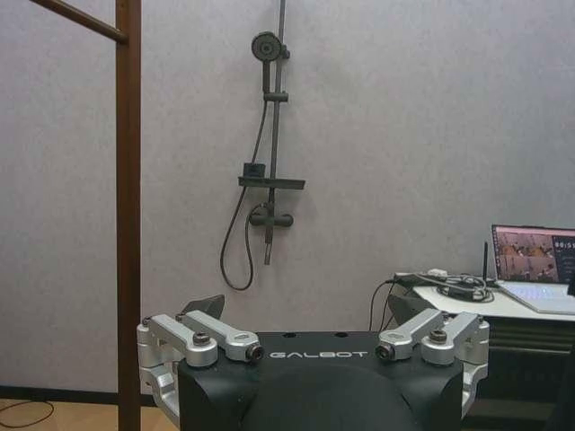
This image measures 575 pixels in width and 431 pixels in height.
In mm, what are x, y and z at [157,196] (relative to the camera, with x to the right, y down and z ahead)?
(-603, -115, 1621)

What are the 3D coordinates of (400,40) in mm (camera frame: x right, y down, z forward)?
(482, -785, 1531)

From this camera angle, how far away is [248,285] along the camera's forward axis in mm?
1607

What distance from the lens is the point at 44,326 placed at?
1699 mm

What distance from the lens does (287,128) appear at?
158.0cm

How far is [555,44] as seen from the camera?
1.52 m

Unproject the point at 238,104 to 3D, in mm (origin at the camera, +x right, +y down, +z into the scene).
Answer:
(-225, -518, 1572)

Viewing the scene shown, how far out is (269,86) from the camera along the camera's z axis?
148.8 centimetres

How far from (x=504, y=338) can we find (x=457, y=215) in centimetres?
62.1

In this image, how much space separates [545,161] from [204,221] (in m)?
1.56

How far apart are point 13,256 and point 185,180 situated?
91.1 cm

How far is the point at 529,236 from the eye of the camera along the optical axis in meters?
1.42

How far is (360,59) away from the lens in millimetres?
1543

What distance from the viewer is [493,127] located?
155.9cm

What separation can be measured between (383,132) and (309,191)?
1.373 ft

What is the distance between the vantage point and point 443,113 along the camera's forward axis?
155.8cm

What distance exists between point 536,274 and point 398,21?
119.2 centimetres

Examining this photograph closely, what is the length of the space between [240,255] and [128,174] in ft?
2.94
